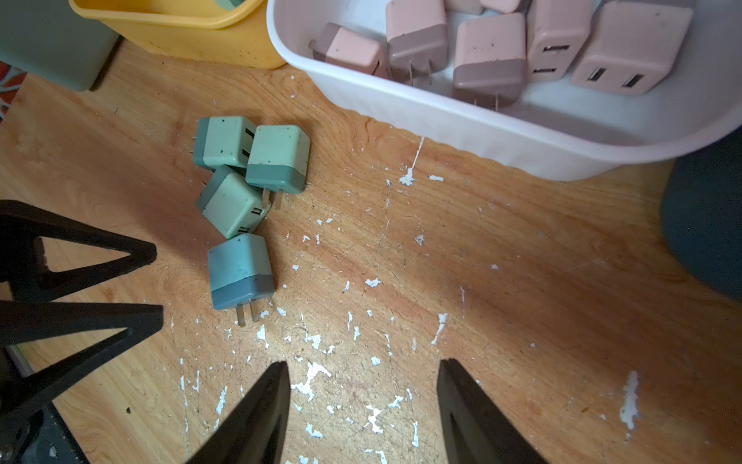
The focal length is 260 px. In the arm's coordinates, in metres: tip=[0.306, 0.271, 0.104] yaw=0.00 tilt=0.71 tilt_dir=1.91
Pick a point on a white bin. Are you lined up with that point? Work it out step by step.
White bin: pixel (611, 137)
Where the gripper would land, going straight down: (399, 331)
Error right in the image ≈ 0.135 m
Error up in the image ≈ 0.113 m
Image right, in the arm's axes = (cos(yaw), sin(yaw)) = (cos(0.00), sin(0.00)) = (1.000, 0.000)
Image up, in the arm's axes = (-sin(yaw), cos(yaw)) = (0.000, 1.000)
Move = error right × image right + error up × image up = 0.135 × (1.000, 0.000) + 0.113 × (0.000, 1.000) = (0.135, 0.113) m
Target = tip + move = (0.306, 0.271) + (0.135, 0.113) = (0.441, 0.384) m
Distance to move = √(0.135² + 0.113²) = 0.176 m
Lined up (within 0.02 m)? 0.176 ≥ 0.02, so no
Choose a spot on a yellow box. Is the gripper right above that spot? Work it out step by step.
Yellow box: pixel (189, 29)
Where the gripper would land, going straight down: (399, 331)
Error right in the image ≈ -0.151 m
Error up in the image ≈ 0.209 m
Image right, in the arm's axes = (cos(yaw), sin(yaw)) = (cos(0.00), sin(0.00)) = (1.000, 0.000)
Image up, in the arm's axes = (-sin(yaw), cos(yaw)) = (0.000, 1.000)
Move = error right × image right + error up × image up = -0.151 × (1.000, 0.000) + 0.209 × (0.000, 1.000) = (-0.151, 0.209) m
Target = tip + move = (0.306, 0.271) + (-0.151, 0.209) = (0.155, 0.480) m
Distance to move = √((-0.151)² + 0.209²) = 0.258 m
Lined up (within 0.02 m)? 0.258 ≥ 0.02, so no
